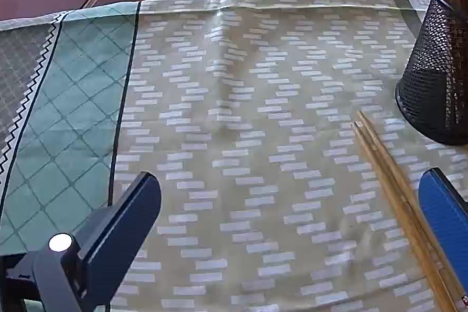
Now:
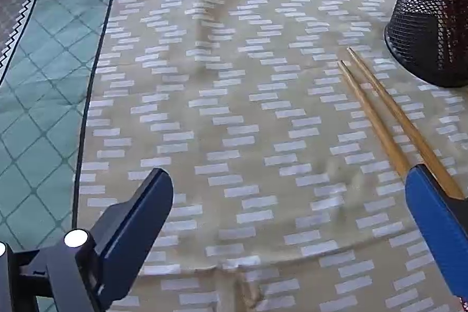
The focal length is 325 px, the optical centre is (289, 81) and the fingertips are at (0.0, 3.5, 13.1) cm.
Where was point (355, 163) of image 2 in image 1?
[365, 221]
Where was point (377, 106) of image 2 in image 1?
[387, 167]
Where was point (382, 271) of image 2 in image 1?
out of view
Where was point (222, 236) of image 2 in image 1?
[245, 287]
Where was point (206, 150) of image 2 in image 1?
[230, 209]
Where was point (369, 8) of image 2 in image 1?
[381, 65]
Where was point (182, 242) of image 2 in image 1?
[208, 292]
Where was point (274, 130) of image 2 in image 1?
[291, 191]
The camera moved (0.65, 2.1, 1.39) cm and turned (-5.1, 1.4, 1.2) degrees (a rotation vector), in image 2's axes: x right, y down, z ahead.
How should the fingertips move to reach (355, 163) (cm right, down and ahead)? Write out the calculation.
Same point in image 1: (365, 221)
Lens distortion: too large to triangulate
Depth ≈ 16.0 cm
Right of the camera ≈ 3.4 cm
Down from the camera ≈ 4.2 cm
From the fingertips = (right, down, depth) - fingertips = (3.4, 4.2, 16.0) - (0.0, 3.5, 13.1) = (3.4, 0.7, 2.9) cm
Between the fingers? no
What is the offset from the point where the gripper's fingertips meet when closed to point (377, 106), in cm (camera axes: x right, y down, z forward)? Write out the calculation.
Same point in image 1: (387, 167)
Lens distortion: too large to triangulate
Depth ≈ 18.7 cm
Right of the camera = (x - centre x) · depth / focal length = (377 - 289) · 18.7 / 325 = 5.1 cm
Down from the camera = (y - centre y) · depth / focal length = (106 - 81) · 18.7 / 325 = 1.4 cm
From the fingertips = (right, down, depth) - fingertips = (5.1, 1.4, 18.7) - (0.0, 3.5, 13.1) = (5.1, -2.1, 5.6) cm
Between the fingers? no
